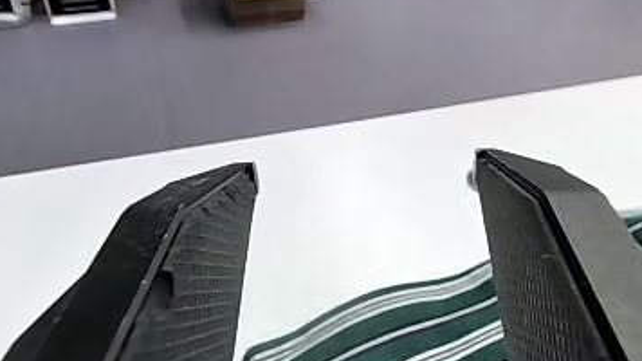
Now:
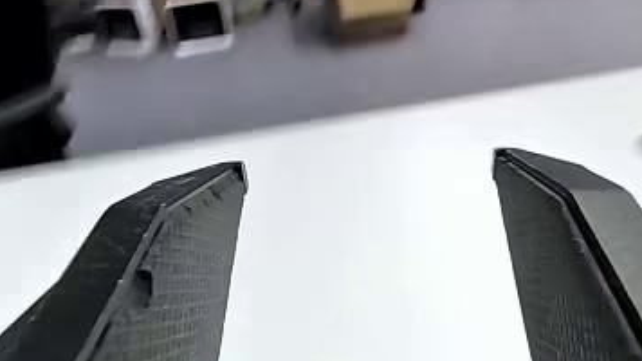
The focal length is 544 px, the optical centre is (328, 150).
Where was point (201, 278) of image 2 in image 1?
on the gripper
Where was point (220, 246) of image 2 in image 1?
on the gripper
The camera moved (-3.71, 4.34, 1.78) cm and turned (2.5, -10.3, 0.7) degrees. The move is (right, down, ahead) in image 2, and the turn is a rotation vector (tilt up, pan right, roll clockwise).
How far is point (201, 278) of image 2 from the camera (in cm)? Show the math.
Match in image 1: it moves with the camera, so can't triangulate
Depth ≈ 8.0 cm
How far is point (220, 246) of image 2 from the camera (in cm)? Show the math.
Match in image 1: it moves with the camera, so can't triangulate
Depth ≈ 9.1 cm
